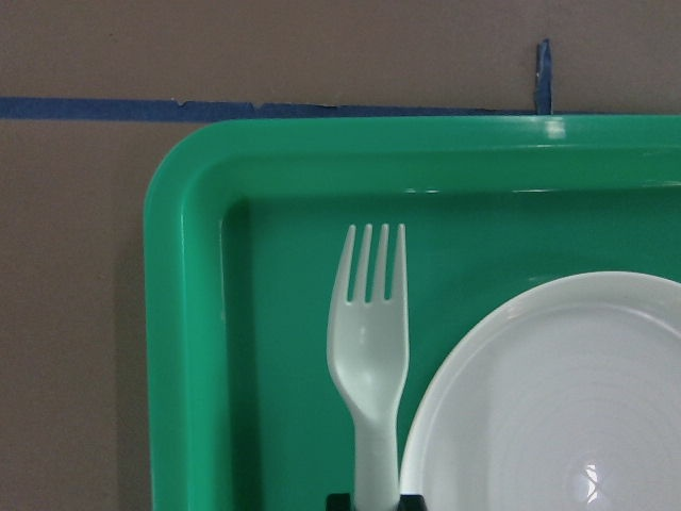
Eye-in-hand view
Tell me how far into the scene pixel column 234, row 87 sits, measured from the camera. About 21.9 centimetres
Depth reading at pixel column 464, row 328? About 21.8 centimetres
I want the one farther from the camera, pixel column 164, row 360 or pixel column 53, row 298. Pixel column 53, row 298
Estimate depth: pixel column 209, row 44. About 21.9 centimetres
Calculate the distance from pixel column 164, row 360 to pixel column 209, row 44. About 13.8 centimetres
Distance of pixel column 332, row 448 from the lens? About 20.7 centimetres
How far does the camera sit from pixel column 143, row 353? About 20.6 centimetres
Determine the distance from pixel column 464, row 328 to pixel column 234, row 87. About 14.7 centimetres
